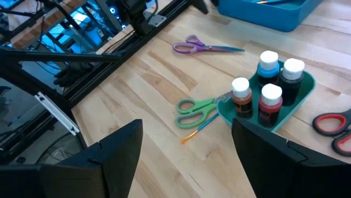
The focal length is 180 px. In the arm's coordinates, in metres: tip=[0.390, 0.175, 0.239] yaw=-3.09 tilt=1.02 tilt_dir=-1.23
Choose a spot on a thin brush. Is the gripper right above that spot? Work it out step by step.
Thin brush: at (199, 128)
Going straight down, the gripper lands at: (243, 185)
Error right in the image ≈ -0.067 m
Error up in the image ≈ 0.114 m
Image right, in the arm's axes = (cos(yaw), sin(yaw)) = (cos(-3.09), sin(-3.09)) = (-0.999, -0.052)
Image up, in the arm's axes = (-sin(yaw), cos(yaw)) = (0.052, -0.999)
Move = error right * image right + error up * image up = -0.067 * (-0.999, -0.052) + 0.114 * (0.052, -0.999) = (0.073, -0.110) m
Goal = tip + move = (0.390, 0.175) + (0.073, -0.110) = (0.463, 0.065) m
Length of the move = sqrt(0.073^2 + (-0.110)^2) = 0.132 m
Lined up (within 0.02 m)? 0.132 >= 0.02, so no
